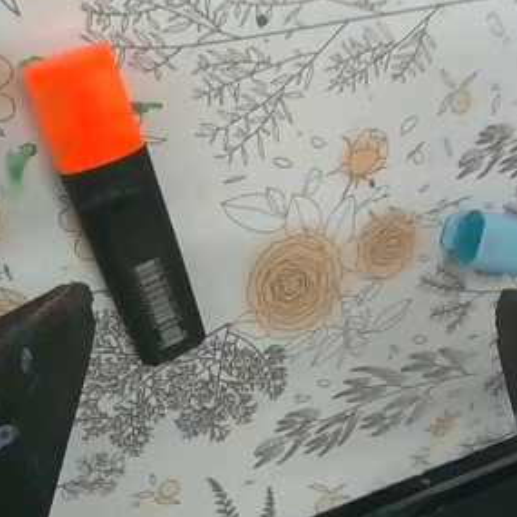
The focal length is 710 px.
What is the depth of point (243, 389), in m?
0.271
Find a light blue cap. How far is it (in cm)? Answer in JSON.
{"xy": [485, 242], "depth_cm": 28.3}
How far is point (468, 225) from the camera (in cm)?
29.2
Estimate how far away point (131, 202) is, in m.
0.218
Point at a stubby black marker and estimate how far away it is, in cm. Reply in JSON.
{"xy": [78, 91], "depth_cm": 20.4}
